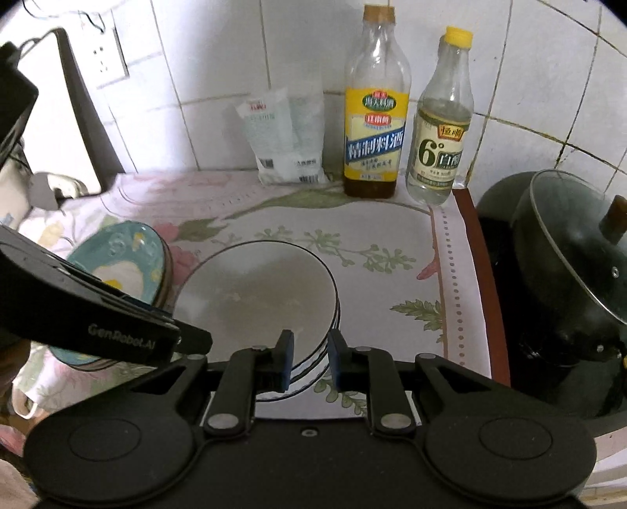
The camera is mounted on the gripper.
Find the depth of point column 472, row 322. A rough figure will do. Use a full sentence.
Point column 472, row 322 appears at a camera distance of 27 cm.
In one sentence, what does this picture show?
A black robotic gripper is positioned over a kitchen counter with a floral cloth, stacked dishes, two bottles, a white packet and a lidded pot.
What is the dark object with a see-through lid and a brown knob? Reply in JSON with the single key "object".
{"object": "cooking pot"}
Range to the wall socket seen at column 108, row 59? A rough figure will do. Use a full sentence.
The estimated depth of the wall socket seen at column 108, row 59 from the camera is 27 cm.
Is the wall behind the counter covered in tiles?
Yes, the wall is tiled.
Given 70 cm, is the white packet seen at column 286, row 136 nearer the camera than that? Write 1 for yes and 0 for no.
1
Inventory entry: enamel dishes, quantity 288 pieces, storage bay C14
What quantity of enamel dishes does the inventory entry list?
The entry lists 288 pieces.
Which has the lower depth value, point column 392, row 56 or point column 108, row 74? Use a full sentence.
Depth-wise, of point column 392, row 56 and point column 108, row 74, the nearer is point column 392, row 56.
